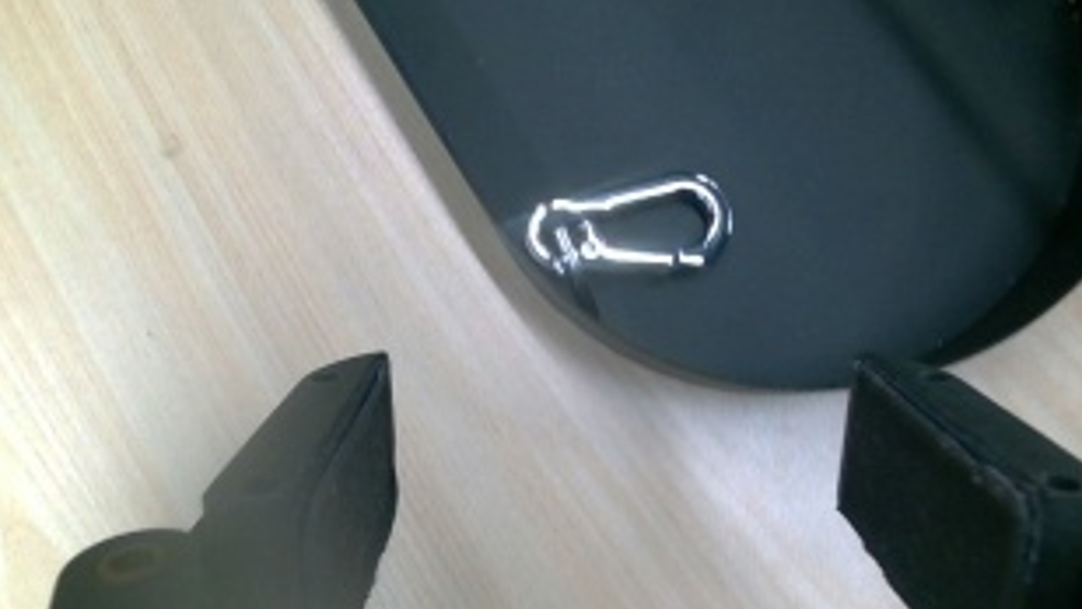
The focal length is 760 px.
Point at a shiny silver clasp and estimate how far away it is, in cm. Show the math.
Location: (572, 246)
Edge pixels: (526, 228), (729, 221)
Span in pixels = √((729 - 526)² + (228 - 221)²) = 203 px
True span ≈ 4.9 cm
Depth = focal length · true span / span in pixels = 760 · 4.9 / 203 = 18.3 cm
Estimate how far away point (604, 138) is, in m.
0.19
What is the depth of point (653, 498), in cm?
18.0
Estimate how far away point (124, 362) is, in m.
0.18
